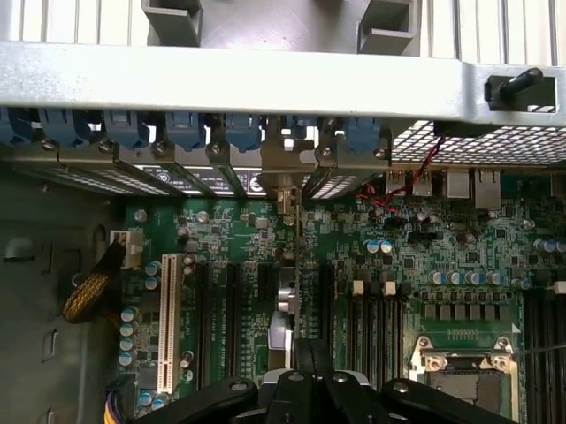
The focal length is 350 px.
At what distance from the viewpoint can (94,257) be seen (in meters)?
0.210

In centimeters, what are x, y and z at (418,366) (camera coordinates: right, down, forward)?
(9.2, 10.1, 23.3)

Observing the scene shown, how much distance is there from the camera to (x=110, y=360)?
22.2 cm

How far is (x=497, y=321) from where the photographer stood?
238 millimetres

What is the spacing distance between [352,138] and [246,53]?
0.048 meters

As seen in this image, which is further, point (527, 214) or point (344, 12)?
point (344, 12)

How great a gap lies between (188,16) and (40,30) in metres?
0.130

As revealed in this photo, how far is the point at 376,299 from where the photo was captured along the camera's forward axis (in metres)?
0.228

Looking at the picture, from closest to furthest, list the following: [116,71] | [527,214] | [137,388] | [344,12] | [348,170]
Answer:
[116,71], [348,170], [137,388], [527,214], [344,12]

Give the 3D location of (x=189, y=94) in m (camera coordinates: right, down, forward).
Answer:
(-0.023, -0.030, 0.087)

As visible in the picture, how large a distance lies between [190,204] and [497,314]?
0.733 feet

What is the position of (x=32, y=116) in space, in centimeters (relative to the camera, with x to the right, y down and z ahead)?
(-8.8, -3.5, 12.1)

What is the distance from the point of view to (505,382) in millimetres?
236

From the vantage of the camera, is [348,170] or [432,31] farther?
[432,31]

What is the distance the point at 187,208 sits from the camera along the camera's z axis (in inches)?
9.33

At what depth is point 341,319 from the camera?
234mm

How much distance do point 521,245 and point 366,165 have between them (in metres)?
0.182

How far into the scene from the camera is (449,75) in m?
0.090

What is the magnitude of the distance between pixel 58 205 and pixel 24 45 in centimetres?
10.6

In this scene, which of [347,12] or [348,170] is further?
[347,12]

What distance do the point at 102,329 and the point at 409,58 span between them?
0.733ft

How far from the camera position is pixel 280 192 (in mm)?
195

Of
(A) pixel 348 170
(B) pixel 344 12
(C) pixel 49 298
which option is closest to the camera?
(A) pixel 348 170
